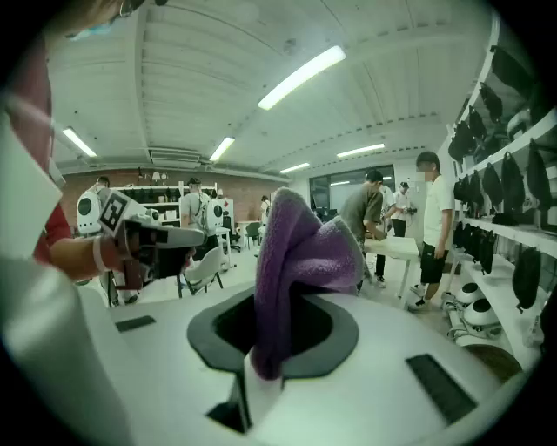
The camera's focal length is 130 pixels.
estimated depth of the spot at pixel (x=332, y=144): 2.9 m
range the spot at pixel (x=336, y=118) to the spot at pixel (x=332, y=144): 0.9 m
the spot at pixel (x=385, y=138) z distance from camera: 2.4 m
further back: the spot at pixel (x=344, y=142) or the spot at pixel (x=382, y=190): The spot at pixel (x=344, y=142)
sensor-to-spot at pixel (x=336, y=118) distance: 2.1 m
